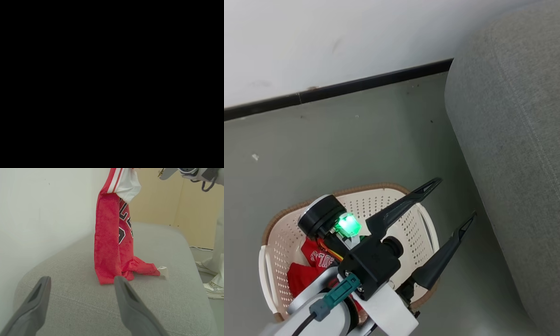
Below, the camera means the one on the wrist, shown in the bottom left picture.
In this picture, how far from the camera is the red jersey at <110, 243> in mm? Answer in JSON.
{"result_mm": 374}
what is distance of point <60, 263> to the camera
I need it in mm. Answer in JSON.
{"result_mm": 496}
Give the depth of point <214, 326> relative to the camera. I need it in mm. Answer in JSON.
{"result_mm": 363}
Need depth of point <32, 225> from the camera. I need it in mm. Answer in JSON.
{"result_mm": 581}
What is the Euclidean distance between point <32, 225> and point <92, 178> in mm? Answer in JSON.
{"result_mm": 548}
